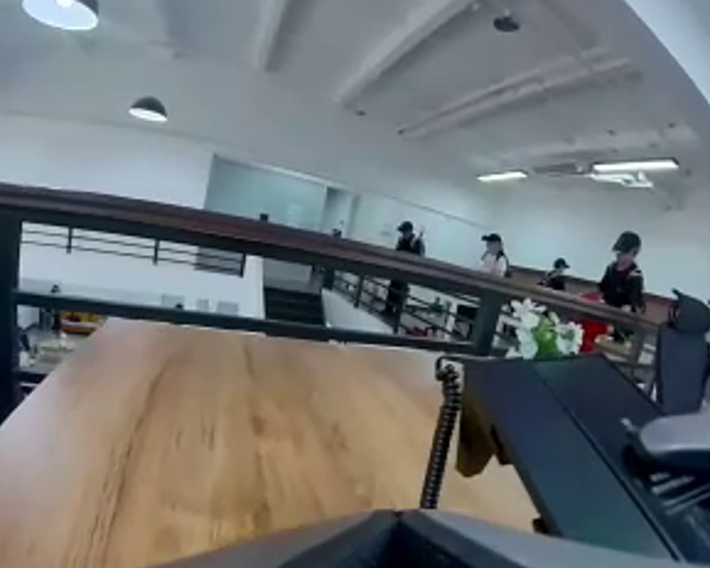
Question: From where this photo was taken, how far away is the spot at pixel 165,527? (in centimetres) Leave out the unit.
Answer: 27.6

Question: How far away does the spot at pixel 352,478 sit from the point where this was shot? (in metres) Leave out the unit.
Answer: 0.410

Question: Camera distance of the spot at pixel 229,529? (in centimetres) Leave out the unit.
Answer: 29.4

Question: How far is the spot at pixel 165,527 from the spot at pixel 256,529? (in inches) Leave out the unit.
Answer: 3.3

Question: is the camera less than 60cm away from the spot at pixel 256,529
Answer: yes

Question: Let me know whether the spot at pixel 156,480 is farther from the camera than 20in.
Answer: no

